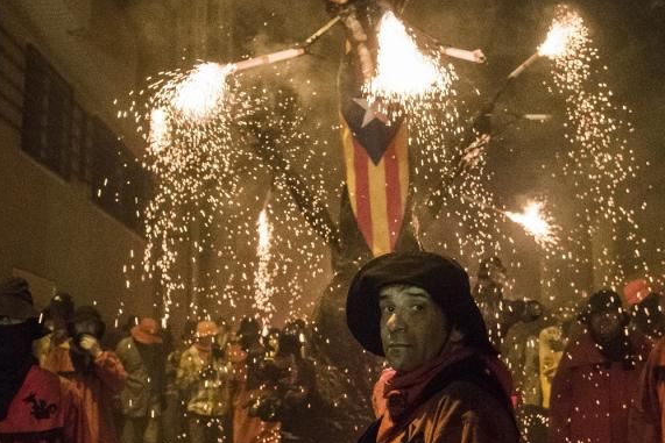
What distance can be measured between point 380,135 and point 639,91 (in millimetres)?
10105

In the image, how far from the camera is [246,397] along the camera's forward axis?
941 centimetres

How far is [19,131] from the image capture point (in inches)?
438

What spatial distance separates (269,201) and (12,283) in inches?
704

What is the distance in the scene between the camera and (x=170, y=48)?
17803mm

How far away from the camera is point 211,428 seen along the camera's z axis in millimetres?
9671

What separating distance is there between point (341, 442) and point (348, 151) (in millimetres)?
2311

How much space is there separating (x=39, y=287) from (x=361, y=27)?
759cm

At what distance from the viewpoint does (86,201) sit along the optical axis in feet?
46.9

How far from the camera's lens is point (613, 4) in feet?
52.2

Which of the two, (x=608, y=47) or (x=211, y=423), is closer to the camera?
(x=211, y=423)

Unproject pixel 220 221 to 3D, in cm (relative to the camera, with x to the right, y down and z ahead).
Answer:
(-307, 2, 2116)

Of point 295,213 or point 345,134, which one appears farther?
point 295,213

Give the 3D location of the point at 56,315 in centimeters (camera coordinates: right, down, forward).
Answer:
(-295, 102, 825)

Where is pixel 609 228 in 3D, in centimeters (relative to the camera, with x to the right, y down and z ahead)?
(630, 16, 1696)

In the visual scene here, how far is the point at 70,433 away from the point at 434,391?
1.99 m

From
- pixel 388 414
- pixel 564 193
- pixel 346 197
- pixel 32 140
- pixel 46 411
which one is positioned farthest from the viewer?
pixel 564 193

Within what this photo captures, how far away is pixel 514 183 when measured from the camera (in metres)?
22.0

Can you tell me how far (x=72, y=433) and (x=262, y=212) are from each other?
1855 centimetres

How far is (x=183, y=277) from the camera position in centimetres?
2035

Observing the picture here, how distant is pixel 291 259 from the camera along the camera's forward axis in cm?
2459

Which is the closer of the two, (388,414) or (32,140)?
(388,414)

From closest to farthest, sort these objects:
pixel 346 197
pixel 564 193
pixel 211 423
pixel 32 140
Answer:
pixel 346 197 < pixel 211 423 < pixel 32 140 < pixel 564 193
